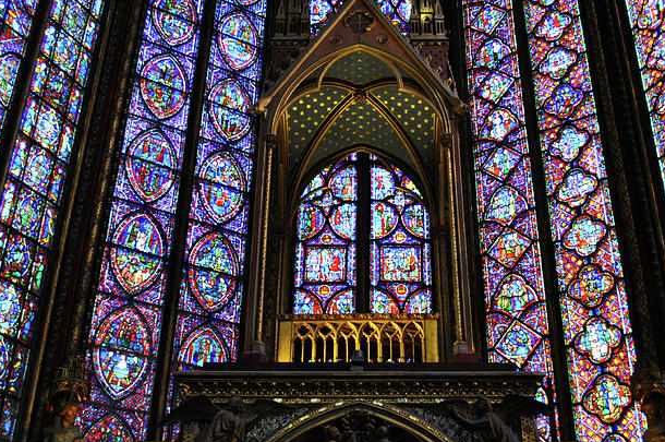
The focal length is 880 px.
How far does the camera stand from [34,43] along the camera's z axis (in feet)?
36.1

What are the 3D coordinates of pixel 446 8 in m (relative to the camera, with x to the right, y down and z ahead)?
(1.86, -3.46, 14.27)

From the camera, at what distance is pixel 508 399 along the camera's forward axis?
7183 mm

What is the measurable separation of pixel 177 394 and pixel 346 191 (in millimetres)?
3932

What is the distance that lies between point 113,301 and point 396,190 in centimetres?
437

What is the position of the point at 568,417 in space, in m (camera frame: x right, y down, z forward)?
(2.81, 2.33, 10.42)

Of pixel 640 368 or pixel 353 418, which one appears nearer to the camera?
pixel 353 418

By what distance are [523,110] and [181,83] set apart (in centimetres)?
503

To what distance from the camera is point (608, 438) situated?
1006cm

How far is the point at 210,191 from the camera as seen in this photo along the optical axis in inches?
491

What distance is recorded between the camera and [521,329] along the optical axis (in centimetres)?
1136

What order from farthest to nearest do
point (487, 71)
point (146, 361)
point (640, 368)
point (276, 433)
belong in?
point (487, 71), point (146, 361), point (640, 368), point (276, 433)

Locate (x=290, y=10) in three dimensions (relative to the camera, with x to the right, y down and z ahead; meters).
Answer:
(-0.54, -2.73, 11.41)

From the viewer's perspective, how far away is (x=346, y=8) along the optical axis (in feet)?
33.9

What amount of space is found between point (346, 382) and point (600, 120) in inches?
245

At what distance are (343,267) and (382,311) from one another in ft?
2.76

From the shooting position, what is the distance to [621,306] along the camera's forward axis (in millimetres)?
10696

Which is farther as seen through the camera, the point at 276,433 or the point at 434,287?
the point at 434,287

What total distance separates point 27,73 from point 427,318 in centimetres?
570

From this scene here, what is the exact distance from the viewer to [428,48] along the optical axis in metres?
10.9

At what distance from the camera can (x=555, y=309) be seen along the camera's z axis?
1123 cm

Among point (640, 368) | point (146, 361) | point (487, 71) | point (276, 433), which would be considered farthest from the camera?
point (487, 71)
